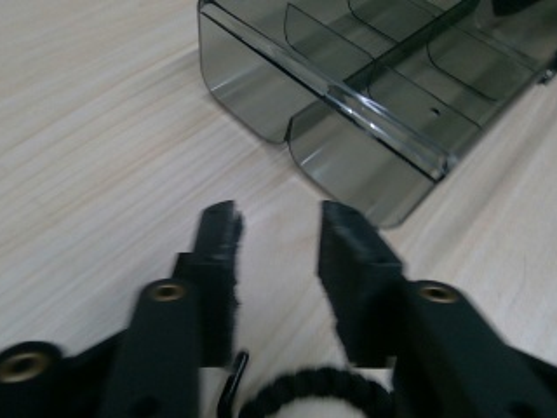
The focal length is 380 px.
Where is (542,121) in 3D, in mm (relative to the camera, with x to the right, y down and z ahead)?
(144, -48, 219)

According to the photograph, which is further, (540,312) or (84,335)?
(540,312)

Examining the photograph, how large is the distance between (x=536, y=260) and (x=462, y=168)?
0.170 ft

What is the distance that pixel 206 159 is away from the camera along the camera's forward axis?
17.5cm

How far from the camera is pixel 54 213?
0.15m

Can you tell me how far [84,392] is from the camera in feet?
0.20

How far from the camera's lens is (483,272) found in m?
0.16

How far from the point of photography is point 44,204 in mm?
151

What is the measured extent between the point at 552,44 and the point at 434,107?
113 mm

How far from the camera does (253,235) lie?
157 millimetres

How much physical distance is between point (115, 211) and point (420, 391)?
13.1 centimetres

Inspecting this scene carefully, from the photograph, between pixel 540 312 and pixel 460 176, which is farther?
pixel 460 176

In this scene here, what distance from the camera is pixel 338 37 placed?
0.24 metres

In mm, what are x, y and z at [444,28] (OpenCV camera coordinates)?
(107, -117, 255)

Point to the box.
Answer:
(362,96)

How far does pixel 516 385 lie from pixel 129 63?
0.704 ft

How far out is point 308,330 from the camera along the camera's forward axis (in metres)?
0.14

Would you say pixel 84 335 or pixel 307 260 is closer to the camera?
pixel 84 335
